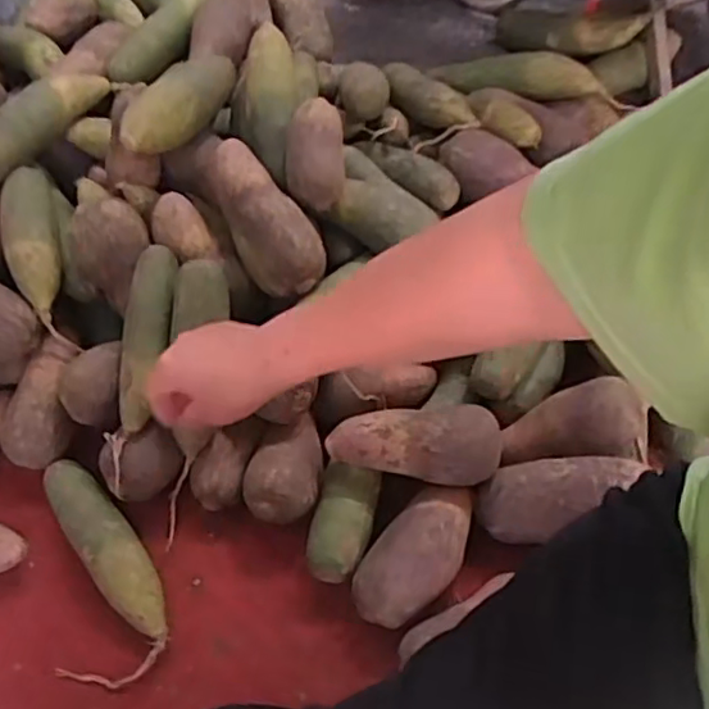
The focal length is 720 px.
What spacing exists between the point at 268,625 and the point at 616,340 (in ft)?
1.619

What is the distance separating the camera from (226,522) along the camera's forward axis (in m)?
0.742

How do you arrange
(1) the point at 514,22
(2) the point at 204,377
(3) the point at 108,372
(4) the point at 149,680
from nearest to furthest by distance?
(2) the point at 204,377 < (4) the point at 149,680 < (3) the point at 108,372 < (1) the point at 514,22

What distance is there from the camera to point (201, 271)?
2.282ft

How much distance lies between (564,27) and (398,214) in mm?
572

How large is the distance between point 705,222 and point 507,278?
136mm

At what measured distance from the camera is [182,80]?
77.6 centimetres

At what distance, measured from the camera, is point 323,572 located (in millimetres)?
682

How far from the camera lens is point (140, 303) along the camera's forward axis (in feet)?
2.254

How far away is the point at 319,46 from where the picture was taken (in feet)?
3.595

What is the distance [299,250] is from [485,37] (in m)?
0.718

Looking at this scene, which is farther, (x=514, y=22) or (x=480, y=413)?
(x=514, y=22)

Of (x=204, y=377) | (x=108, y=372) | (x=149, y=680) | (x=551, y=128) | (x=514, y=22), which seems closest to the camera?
(x=204, y=377)

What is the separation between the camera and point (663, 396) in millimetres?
327

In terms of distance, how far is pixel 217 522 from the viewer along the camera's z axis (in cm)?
74.0

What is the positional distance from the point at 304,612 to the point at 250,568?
72 millimetres

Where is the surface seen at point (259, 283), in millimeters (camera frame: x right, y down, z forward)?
(-96, -67, 722)

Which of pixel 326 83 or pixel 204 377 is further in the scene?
pixel 326 83

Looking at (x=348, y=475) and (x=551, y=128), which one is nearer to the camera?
(x=348, y=475)

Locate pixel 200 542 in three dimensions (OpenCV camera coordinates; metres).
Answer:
(-0.162, 0.199, 0.731)

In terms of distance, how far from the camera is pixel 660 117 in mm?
281

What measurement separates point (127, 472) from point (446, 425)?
0.322 m

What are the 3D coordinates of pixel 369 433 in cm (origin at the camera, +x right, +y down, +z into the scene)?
(1.3, 7.8, 69.7)
